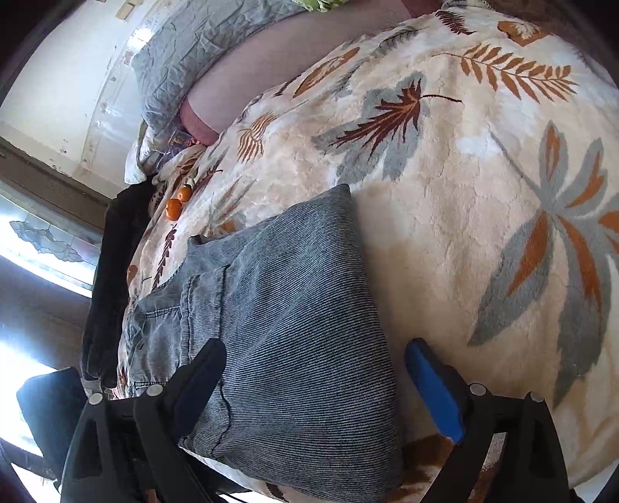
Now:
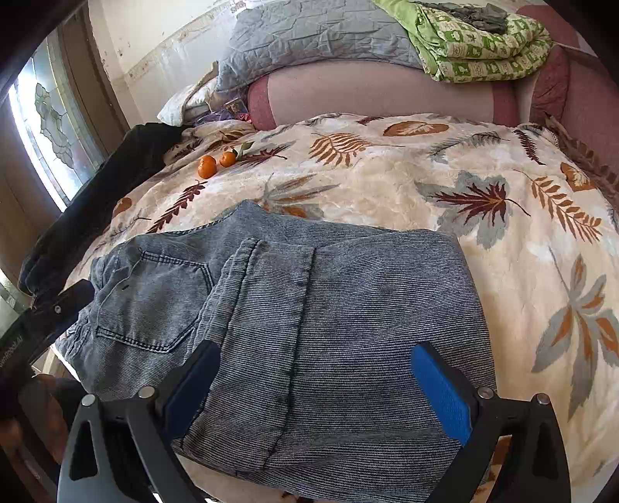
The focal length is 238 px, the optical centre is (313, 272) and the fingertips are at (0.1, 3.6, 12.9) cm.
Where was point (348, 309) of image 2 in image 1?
[243, 320]
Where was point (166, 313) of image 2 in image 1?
[168, 354]
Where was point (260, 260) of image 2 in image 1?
[193, 297]
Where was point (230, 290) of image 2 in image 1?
[184, 328]
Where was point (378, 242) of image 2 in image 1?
[257, 243]
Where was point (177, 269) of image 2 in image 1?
[165, 317]
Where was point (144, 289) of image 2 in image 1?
[151, 342]
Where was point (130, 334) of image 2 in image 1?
[152, 379]
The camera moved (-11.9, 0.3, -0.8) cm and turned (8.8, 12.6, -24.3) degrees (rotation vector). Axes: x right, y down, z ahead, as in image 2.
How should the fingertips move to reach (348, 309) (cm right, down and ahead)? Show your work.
Match in image 1: (243, 320)
Lens distortion: small
With the camera's turn undone = (243, 320) rotated by (-8.8, -12.6, 24.3) degrees = (154, 315)
Parallax in x = 154 - 348 = -194 px
Pixels from centre = 154 - 313 = -159 px
Depth = (focal length · move right - pixels from centre · move ahead) / parallax = (238 · (-11.9) - (-159) · (-0.8)) / (-194) = (-2832.2 - 127.2) / (-194) = -2959.4 / (-194) = 15.3 cm
Right of the camera = (x - centre x) · depth / focal length = (348 - 313) · 15.3 / 238 = 2.2 cm
Down from the camera = (y - centre y) · depth / focal length = (309 - 272) · 15.3 / 238 = 2.4 cm
From the fingertips = (right, down, depth) - fingertips = (2.2, 2.4, 15.3) - (0.1, 3.6, 12.9) = (2.1, -1.2, 2.4) cm
Would the fingertips close on that exact spot? no
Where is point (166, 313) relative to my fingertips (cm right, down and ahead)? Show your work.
Match in image 1: (168, 354)
Lens distortion: too large to triangulate
Estimated depth ≈ 18.4 cm
Right of the camera ≈ -13.3 cm
Down from the camera ≈ 3.6 cm
From the fingertips = (right, down, depth) - fingertips = (-13.3, 3.6, 18.4) - (0.1, 3.6, 12.9) = (-13.4, 0.0, 5.5) cm
Would the fingertips close on that exact spot? no
